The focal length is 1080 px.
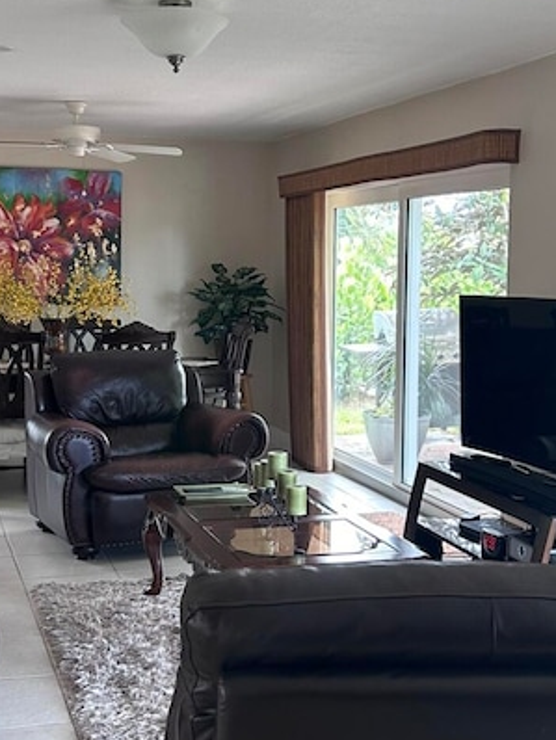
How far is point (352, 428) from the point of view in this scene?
7436 mm

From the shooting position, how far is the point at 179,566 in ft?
16.8

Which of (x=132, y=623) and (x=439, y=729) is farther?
(x=132, y=623)

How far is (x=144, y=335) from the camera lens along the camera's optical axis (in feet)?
23.6

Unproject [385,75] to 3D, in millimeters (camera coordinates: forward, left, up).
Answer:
(5537, -557, 1523)

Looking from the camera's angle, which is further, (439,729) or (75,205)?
(75,205)

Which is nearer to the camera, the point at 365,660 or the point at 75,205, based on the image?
the point at 365,660

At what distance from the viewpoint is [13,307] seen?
7468 mm

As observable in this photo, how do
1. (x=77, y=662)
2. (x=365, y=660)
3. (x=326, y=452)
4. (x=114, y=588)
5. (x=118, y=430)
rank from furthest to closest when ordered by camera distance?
(x=326, y=452) → (x=118, y=430) → (x=114, y=588) → (x=77, y=662) → (x=365, y=660)

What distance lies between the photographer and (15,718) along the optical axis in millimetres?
3377

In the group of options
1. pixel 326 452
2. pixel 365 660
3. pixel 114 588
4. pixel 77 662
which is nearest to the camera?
pixel 365 660

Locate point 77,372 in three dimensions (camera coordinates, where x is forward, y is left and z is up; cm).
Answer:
(577, 107, -1)

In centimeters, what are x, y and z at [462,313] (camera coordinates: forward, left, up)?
(491, -84, 26)

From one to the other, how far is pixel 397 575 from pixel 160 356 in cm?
451

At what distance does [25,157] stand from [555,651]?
7116mm

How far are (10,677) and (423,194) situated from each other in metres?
3.71

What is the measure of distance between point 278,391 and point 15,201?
2.51 m

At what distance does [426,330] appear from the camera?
6388 mm

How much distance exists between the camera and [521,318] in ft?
14.6

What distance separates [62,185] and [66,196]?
9cm

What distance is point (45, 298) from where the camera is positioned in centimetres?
804

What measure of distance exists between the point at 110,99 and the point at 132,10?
2519 mm

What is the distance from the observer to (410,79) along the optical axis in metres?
5.63
